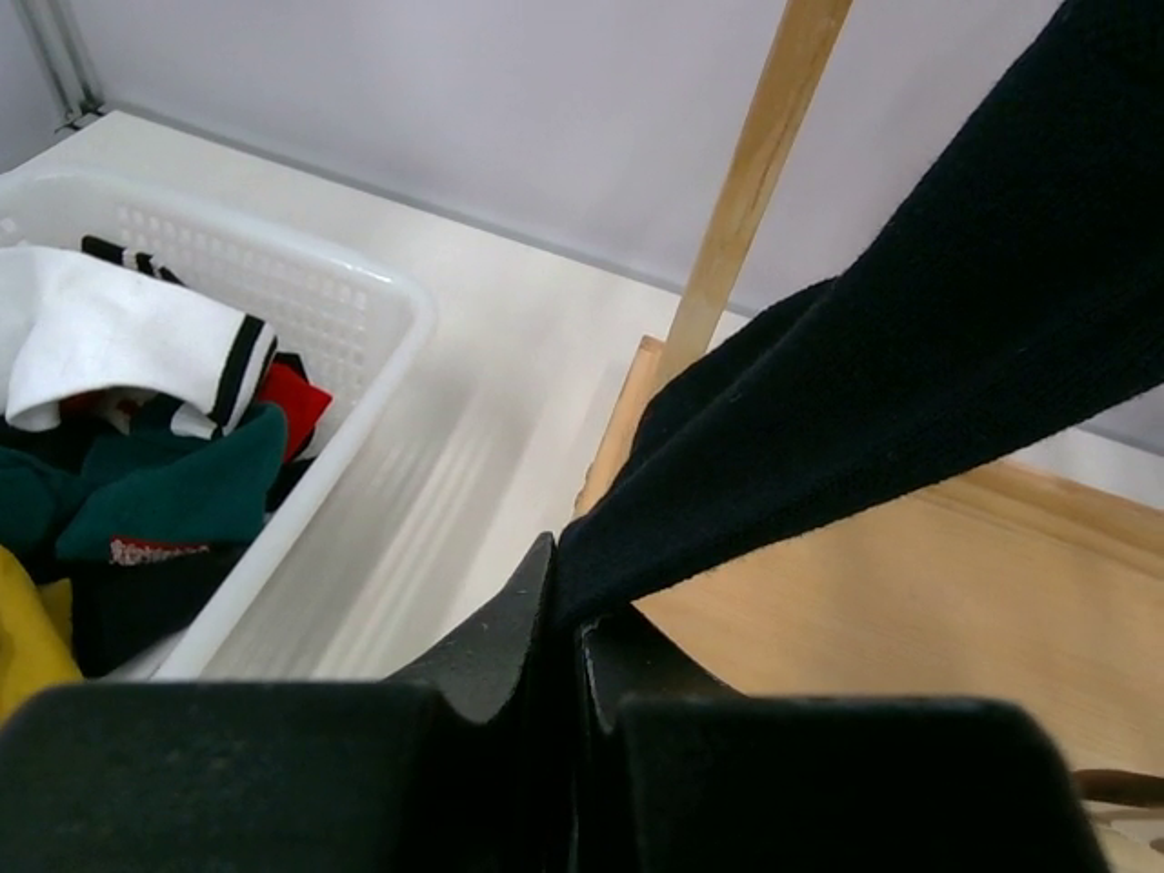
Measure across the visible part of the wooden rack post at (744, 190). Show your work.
True span ≈ 1.7 cm
Edges: (724, 182), (770, 201)
Apparent span = √((770 - 724)² + (201 - 182)²) = 50 px
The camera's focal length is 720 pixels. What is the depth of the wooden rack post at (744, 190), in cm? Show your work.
Depth = focal length · true span / apparent span = 720 · 1.7 / 50 = 24.5 cm
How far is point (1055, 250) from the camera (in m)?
0.075
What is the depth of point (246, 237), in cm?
40.2
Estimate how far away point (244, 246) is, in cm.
40.5
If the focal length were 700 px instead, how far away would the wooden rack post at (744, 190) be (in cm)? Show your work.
Depth = focal length · true span / apparent span = 700 · 1.7 / 50 = 23.8 cm
